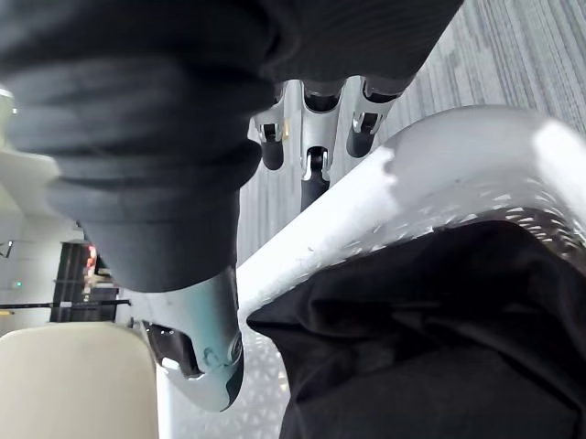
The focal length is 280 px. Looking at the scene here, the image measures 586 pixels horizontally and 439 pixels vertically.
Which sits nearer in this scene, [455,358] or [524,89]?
[455,358]

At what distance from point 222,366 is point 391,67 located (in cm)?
10.0

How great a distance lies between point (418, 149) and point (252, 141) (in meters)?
0.08

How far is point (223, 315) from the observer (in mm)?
78

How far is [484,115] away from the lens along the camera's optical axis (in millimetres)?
91

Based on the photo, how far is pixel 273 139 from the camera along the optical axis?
146mm

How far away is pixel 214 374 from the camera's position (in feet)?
0.27

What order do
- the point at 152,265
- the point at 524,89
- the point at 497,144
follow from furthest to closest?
the point at 524,89 → the point at 497,144 → the point at 152,265

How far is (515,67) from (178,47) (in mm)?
673

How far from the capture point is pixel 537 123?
8.3 cm

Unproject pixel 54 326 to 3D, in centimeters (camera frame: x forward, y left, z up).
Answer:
(28.6, 24.1, -10.1)

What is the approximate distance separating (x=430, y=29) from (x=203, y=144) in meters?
0.06

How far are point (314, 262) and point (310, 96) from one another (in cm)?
8.4

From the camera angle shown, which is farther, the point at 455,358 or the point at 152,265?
the point at 455,358

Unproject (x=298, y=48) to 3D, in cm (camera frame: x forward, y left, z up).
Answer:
(6.0, -0.3, 3.9)

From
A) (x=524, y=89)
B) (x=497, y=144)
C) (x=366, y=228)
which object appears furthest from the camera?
(x=524, y=89)

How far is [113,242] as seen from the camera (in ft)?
0.20

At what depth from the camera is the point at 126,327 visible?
12.34 inches

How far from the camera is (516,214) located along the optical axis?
5.33 inches

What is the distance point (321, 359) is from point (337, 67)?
160 mm

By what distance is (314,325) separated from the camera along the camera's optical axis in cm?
16.6

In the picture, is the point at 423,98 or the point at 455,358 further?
the point at 423,98

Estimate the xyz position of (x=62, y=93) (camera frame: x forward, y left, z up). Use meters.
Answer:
(0.043, 0.035, 0.021)
